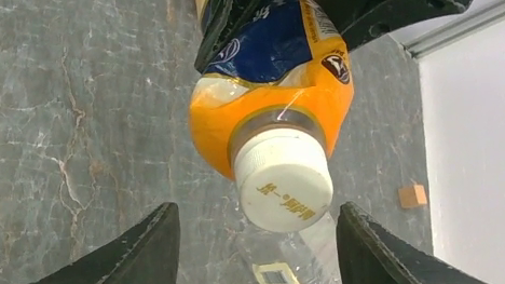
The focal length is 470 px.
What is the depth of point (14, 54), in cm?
35.4
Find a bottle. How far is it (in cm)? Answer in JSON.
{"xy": [273, 93], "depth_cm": 16.2}
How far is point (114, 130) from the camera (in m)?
0.398
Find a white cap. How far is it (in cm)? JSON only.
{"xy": [283, 177], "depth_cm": 14.1}
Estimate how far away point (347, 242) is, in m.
0.128
